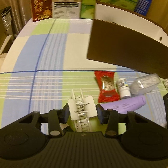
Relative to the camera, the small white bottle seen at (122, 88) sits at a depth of 20.4 cm.
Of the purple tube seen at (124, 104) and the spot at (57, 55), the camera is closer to the purple tube seen at (124, 104).
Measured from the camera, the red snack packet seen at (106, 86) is 20.3 cm away.
